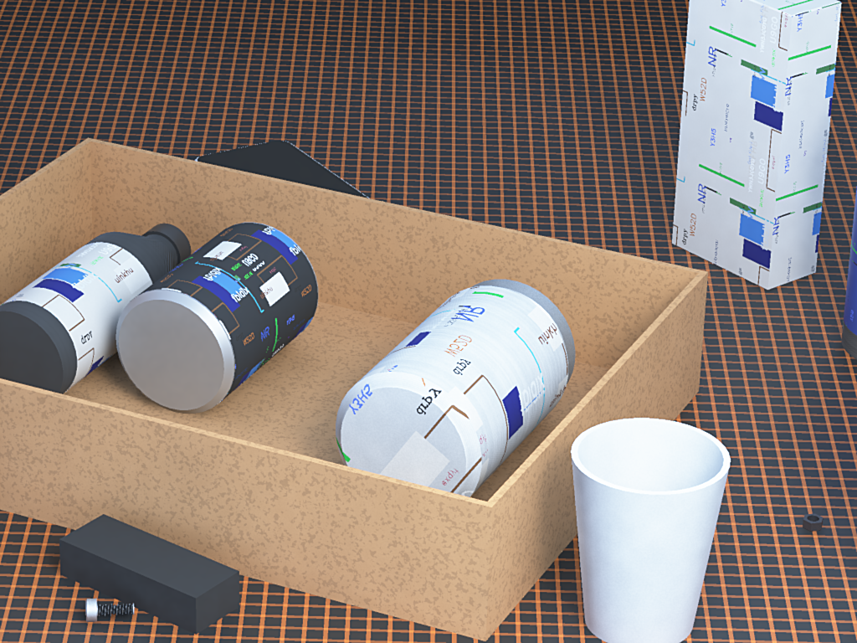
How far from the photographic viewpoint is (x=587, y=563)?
1.46 m

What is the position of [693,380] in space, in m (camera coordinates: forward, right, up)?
(1.699, 0.150, -0.033)

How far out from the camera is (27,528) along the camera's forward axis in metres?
1.55

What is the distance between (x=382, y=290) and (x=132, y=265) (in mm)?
156

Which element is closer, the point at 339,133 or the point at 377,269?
the point at 377,269

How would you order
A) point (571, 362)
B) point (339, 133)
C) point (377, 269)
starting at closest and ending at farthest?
point (571, 362)
point (377, 269)
point (339, 133)

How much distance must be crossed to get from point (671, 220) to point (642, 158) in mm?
101

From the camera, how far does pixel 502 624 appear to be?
1482mm

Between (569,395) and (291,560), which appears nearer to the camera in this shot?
(291,560)

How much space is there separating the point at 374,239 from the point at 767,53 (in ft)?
0.85

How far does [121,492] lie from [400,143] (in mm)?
557

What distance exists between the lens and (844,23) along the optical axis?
7.425 feet

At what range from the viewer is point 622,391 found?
1583 mm

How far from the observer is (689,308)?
166.2 centimetres

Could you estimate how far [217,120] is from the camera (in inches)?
80.88

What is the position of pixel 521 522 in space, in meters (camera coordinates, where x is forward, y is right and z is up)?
(1.479, 0.046, -0.099)

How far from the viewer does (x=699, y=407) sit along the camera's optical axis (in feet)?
5.56
